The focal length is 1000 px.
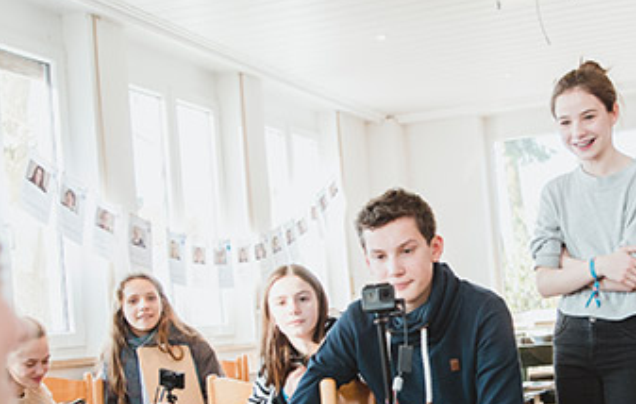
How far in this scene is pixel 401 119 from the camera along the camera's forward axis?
364 inches

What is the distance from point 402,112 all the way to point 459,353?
22.5ft

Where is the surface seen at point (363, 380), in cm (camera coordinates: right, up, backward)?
(12, -46, -258)

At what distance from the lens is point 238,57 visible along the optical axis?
693cm

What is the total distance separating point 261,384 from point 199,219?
3558 mm

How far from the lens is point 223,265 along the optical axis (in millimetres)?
6400

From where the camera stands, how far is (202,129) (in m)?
7.14

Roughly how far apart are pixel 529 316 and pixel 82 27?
487cm

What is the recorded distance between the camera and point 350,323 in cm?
249

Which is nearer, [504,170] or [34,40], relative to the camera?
[34,40]

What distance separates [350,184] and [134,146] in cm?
271

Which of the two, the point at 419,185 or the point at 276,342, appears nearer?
the point at 276,342

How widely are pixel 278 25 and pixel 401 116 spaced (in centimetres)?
310

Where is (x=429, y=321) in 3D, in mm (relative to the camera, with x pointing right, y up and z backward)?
(266, -285, -2360)

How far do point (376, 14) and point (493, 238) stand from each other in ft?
11.2

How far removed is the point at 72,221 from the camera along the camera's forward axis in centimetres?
505

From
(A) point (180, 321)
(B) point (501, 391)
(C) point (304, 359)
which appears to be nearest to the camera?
(B) point (501, 391)

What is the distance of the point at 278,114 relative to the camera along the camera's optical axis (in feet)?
26.5

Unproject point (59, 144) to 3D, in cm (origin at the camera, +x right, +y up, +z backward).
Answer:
(-137, 30, -567)

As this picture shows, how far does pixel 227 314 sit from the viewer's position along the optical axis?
7.11m

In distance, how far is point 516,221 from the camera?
355 inches

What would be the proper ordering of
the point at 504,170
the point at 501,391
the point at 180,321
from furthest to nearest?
the point at 504,170
the point at 180,321
the point at 501,391

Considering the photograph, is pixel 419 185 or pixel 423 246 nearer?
pixel 423 246
